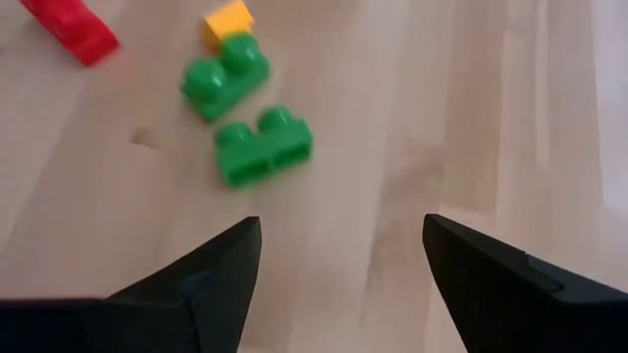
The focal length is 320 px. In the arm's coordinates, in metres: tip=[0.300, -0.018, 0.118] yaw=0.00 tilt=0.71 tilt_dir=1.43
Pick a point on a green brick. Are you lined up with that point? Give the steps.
Green brick: at (253, 155)
Going straight down, the gripper lands at: (302, 260)
Gap right in the image ≈ -0.035 m
Gap up in the image ≈ 0.061 m
Image right, in the arm's axes = (cos(yaw), sin(yaw)) = (cos(0.00), sin(0.00)) = (1.000, 0.000)
Image up, in the arm's axes = (-sin(yaw), cos(yaw)) = (0.000, 1.000)
Move = gap right * image right + gap up * image up = -0.035 * (1.000, 0.000) + 0.061 * (0.000, 1.000) = (-0.035, 0.061) m
Goal = tip + move = (0.300, -0.018) + (-0.035, 0.061) = (0.265, 0.043) m
Length of the move = sqrt((-0.035)^2 + 0.061^2) = 0.070 m
Lined up (within 0.02 m)? 0.070 >= 0.02, so no
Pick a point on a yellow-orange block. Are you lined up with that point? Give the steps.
Yellow-orange block: at (230, 20)
Going straight down, the gripper lands at: (302, 260)
Gap right in the image ≈ -0.059 m
Gap up in the image ≈ 0.166 m
Image right, in the arm's axes = (cos(yaw), sin(yaw)) = (cos(0.00), sin(0.00)) = (1.000, 0.000)
Image up, in the arm's axes = (-sin(yaw), cos(yaw)) = (0.000, 1.000)
Move = gap right * image right + gap up * image up = -0.059 * (1.000, 0.000) + 0.166 * (0.000, 1.000) = (-0.059, 0.166) m
Goal = tip + move = (0.300, -0.018) + (-0.059, 0.166) = (0.241, 0.148) m
Length of the move = sqrt((-0.059)^2 + 0.166^2) = 0.176 m
Lined up (within 0.02 m)? 0.176 >= 0.02, so no
